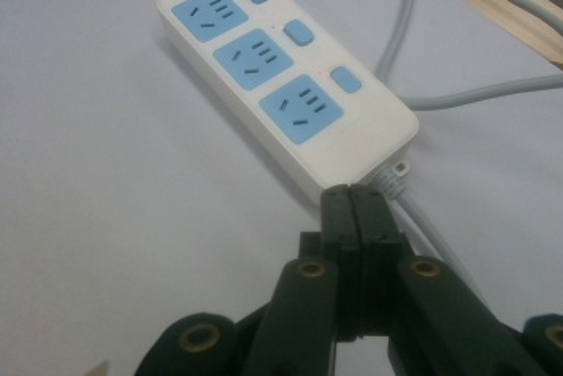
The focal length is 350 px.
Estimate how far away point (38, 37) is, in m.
0.221
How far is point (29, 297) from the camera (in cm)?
16.4
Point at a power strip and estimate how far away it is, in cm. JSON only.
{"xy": [289, 99], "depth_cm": 18.7}
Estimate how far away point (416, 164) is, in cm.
21.5
